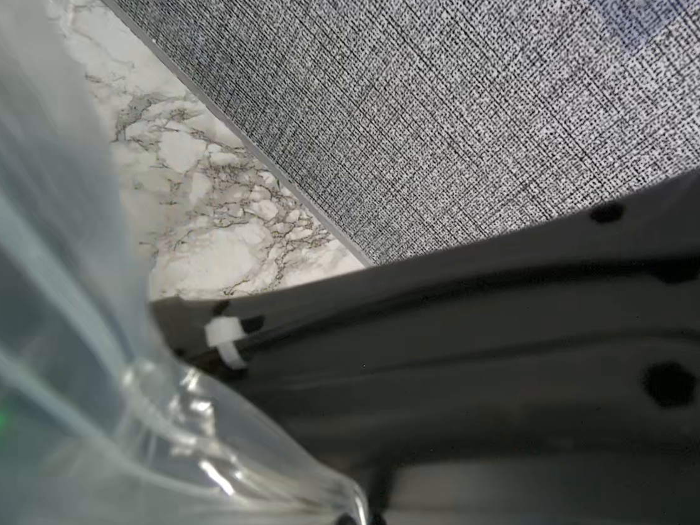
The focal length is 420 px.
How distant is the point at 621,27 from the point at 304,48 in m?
0.299

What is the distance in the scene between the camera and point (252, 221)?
1.386ft

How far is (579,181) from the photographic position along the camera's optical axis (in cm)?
43.5

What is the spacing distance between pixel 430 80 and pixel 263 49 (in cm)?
19.3

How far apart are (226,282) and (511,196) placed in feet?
1.031

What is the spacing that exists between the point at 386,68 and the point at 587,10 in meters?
0.183

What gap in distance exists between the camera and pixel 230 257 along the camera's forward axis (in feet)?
1.272

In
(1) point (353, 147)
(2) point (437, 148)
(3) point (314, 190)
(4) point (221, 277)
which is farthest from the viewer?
(3) point (314, 190)

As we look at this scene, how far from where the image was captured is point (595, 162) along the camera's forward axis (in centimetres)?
42.1

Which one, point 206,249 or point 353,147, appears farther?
point 353,147

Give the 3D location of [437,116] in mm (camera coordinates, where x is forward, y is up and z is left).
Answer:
(458, 142, -94)

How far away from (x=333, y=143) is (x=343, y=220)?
3.74 inches

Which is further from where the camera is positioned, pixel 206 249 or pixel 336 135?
pixel 336 135

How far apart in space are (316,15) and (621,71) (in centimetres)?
29.4

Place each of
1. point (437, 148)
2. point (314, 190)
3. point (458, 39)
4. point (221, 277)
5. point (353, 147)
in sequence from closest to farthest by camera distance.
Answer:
point (221, 277) → point (458, 39) → point (437, 148) → point (353, 147) → point (314, 190)

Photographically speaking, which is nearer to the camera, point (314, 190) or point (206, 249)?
point (206, 249)

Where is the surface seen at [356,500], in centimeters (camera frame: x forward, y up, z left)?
(8.7, -4.8, -0.2)

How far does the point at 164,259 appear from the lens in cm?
34.7

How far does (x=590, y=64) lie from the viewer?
386 millimetres

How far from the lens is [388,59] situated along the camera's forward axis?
1.474 feet

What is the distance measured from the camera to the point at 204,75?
539mm

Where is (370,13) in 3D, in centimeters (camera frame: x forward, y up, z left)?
(43.5, 22.8, -2.1)

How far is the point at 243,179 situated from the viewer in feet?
1.448
